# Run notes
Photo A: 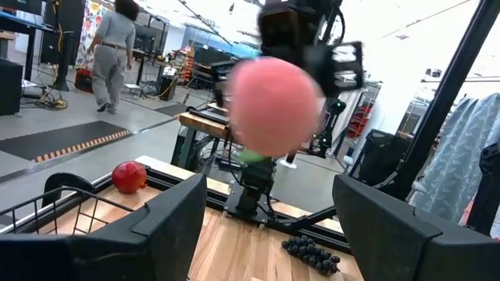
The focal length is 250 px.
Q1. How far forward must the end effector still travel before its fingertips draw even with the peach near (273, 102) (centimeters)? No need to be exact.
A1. 8 cm.

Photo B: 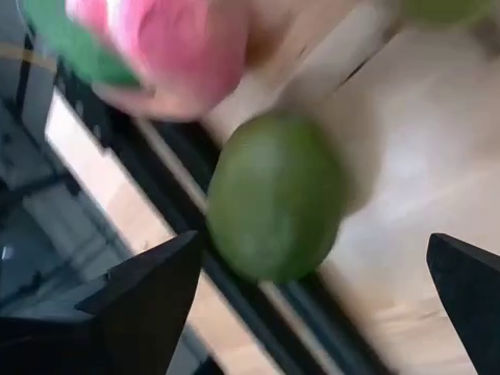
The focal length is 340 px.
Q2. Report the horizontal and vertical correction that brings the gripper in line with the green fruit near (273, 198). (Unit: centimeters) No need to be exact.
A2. Left 2 cm and up 0 cm.

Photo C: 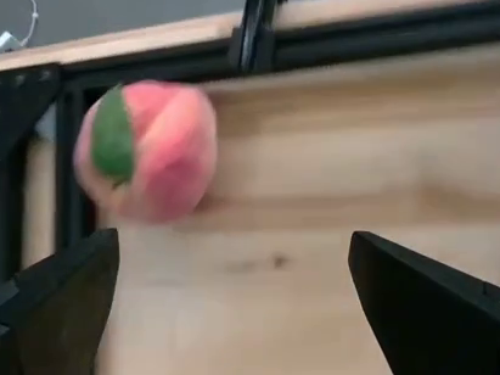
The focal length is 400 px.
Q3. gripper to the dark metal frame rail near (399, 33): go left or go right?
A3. Right.

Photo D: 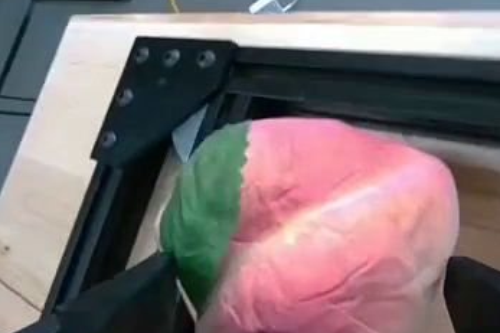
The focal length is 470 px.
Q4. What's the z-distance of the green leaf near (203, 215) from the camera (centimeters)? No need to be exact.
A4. 10 cm.

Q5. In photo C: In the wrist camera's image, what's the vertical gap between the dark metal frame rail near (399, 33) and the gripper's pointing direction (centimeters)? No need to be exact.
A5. Up 6 cm.

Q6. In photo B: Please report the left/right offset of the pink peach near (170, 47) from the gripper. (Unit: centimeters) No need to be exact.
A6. Left 5 cm.

